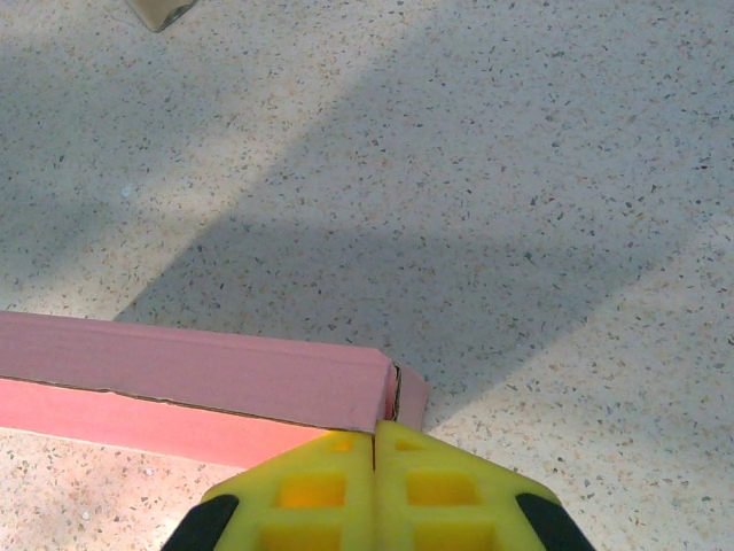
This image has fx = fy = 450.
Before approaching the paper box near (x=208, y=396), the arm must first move 3.6 cm left and 0.7 cm up.
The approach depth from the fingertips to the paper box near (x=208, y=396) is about 0.7 cm.
